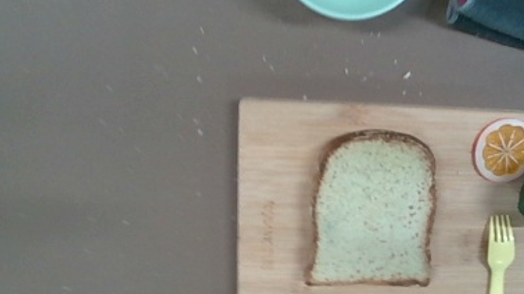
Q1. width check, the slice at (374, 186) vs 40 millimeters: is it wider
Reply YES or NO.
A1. YES

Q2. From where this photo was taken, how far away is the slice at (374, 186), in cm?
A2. 46.8 centimeters

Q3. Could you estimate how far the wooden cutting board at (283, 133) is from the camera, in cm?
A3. 45.6 centimeters

